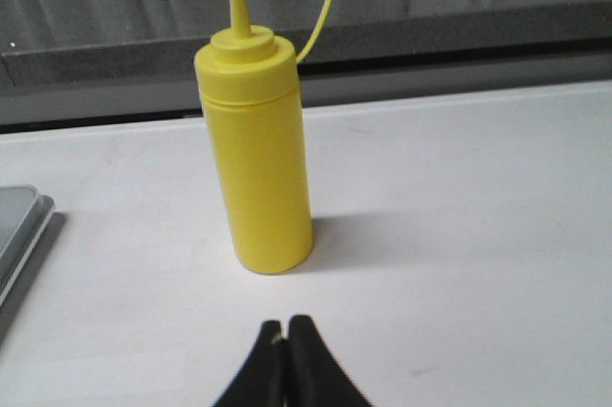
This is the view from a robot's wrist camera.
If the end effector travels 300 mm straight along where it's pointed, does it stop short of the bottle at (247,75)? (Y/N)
N

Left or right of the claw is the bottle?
Left

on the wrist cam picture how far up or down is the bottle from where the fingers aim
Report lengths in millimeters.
49 mm up

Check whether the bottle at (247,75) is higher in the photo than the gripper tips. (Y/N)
Y

